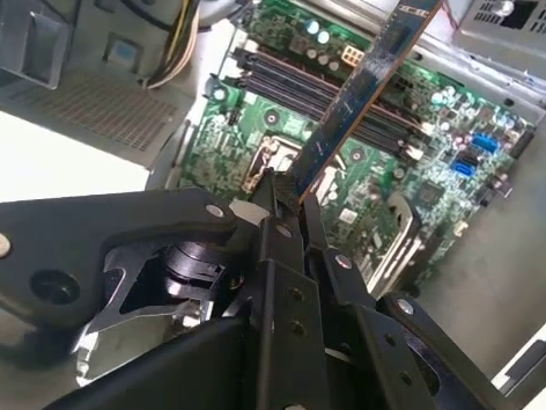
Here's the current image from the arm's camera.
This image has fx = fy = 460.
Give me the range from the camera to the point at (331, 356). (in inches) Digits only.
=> 3.6
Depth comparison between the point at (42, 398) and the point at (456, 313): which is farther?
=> point at (456, 313)
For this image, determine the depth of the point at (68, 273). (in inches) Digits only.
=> 2.8
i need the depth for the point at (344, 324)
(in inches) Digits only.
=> 3.8
